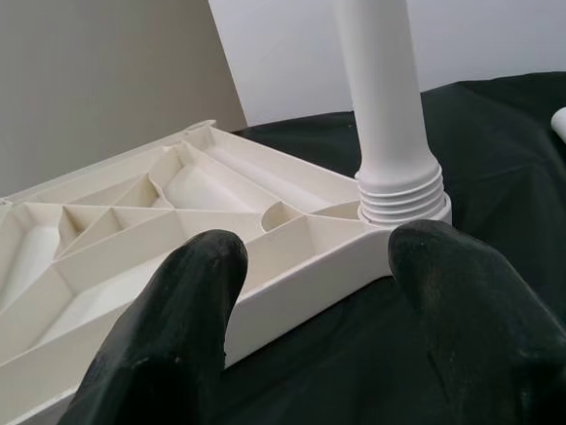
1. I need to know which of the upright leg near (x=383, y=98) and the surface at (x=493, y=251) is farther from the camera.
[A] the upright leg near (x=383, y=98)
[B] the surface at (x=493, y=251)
A
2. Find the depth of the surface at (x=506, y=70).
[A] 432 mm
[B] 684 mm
A
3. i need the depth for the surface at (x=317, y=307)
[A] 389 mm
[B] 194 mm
B
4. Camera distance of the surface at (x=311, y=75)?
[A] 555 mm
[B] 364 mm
A
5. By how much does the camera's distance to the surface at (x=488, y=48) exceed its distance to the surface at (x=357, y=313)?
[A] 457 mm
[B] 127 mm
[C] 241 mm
C
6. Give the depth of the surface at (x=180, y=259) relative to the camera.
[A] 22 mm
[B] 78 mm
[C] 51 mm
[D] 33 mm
B
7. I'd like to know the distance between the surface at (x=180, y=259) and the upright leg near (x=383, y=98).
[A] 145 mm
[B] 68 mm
A
